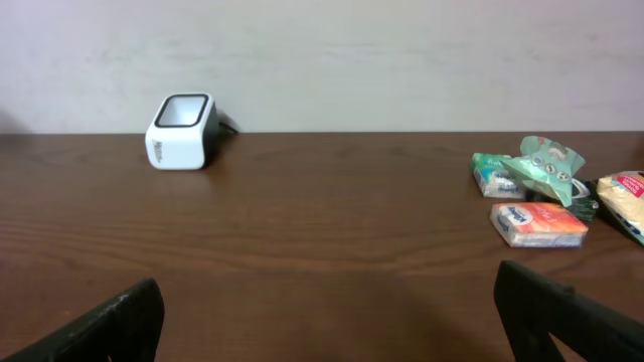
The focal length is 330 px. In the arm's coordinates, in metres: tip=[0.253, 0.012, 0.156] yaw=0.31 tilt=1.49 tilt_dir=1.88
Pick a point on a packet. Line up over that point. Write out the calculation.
Packet: pixel (533, 224)
Going straight down, the gripper lands: below the picture
Gap right in the picture: about 0.216 m
Gap up in the picture: about 0.203 m
Picture right, in the arm's axes = (cos(yaw), sin(yaw)) = (cos(0.31), sin(0.31)) = (0.952, 0.305)
Picture up, in the arm's axes = (-sin(yaw), cos(yaw)) = (-0.305, 0.952)
Move = gap right * picture right + gap up * picture up = 0.216 * (0.952, 0.305) + 0.203 * (-0.305, 0.952) = (0.144, 0.259) m
Goal = tip + move = (0.253, 0.012) + (0.144, 0.259) = (0.397, 0.271) m
Distance to move = sqrt(0.144^2 + 0.259^2) = 0.296 m
Lined up to begin with (within 0.02 m)? 0.296 >= 0.02, so no
